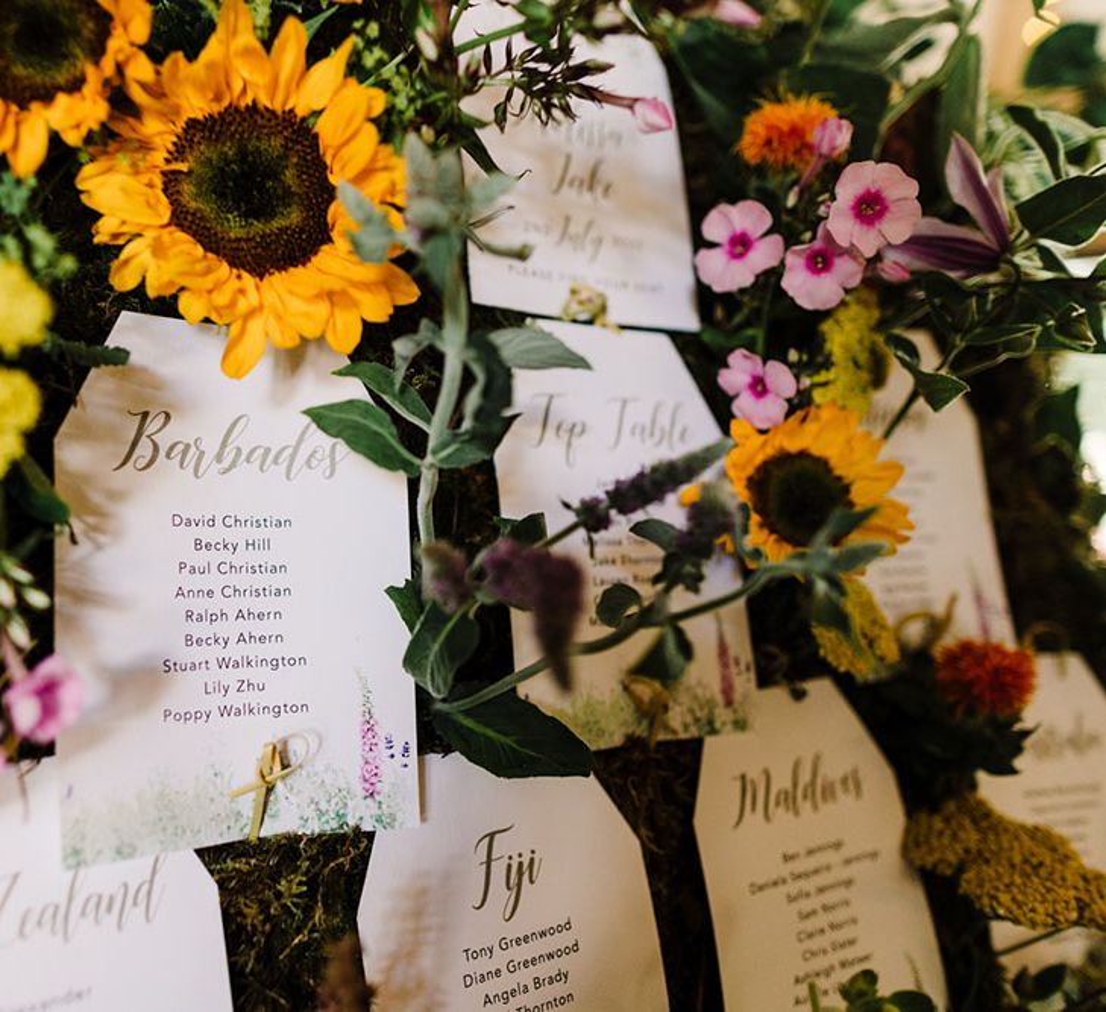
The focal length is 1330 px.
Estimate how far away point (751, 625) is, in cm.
62.5
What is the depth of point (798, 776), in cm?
61.0
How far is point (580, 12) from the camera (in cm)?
49.7
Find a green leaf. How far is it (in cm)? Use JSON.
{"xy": [515, 739], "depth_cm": 49.5}
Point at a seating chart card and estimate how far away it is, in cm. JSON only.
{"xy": [225, 604], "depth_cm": 49.3}
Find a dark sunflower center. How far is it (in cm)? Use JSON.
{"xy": [251, 188], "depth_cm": 48.3}
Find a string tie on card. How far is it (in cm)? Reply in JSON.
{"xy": [270, 777], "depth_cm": 48.8}
